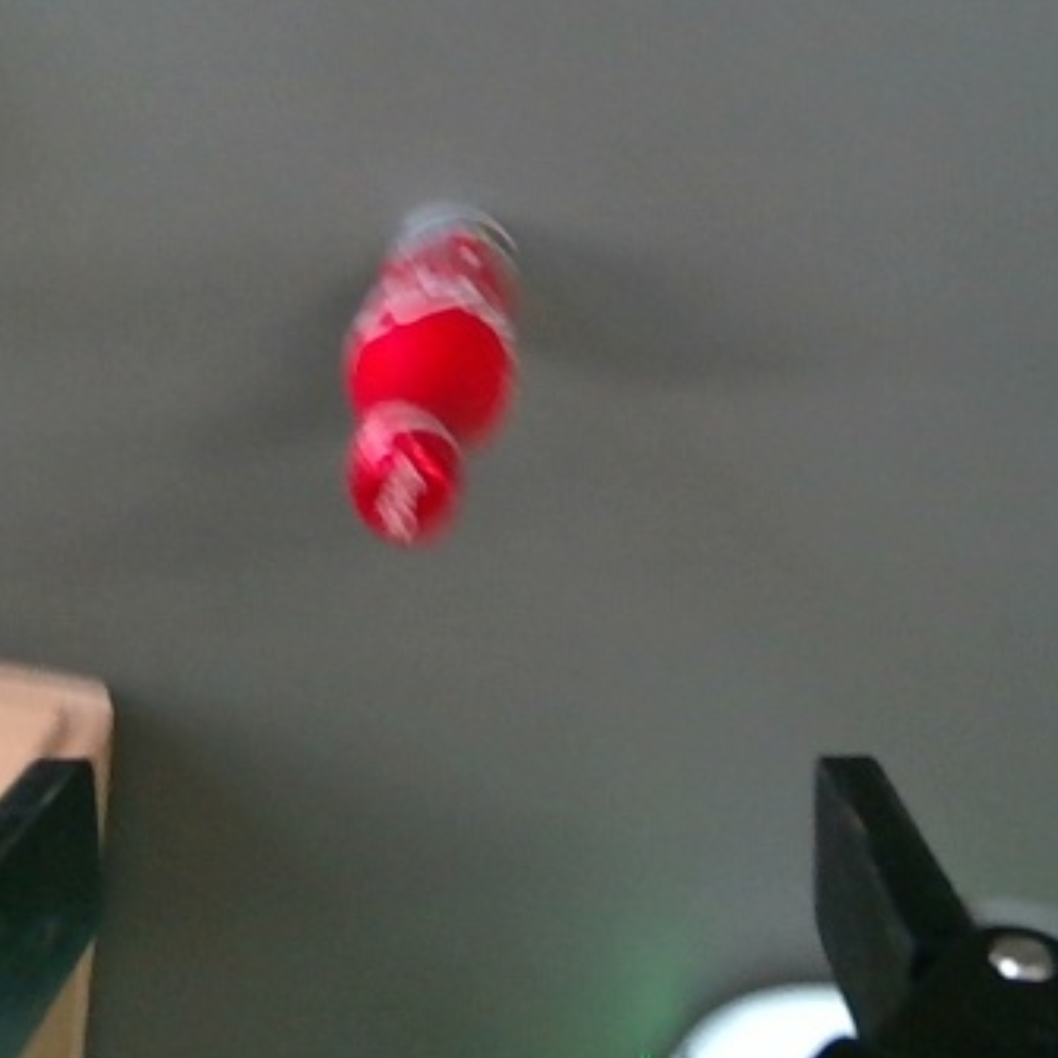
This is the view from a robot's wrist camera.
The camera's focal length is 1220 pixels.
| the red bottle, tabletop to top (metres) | 0.16 |
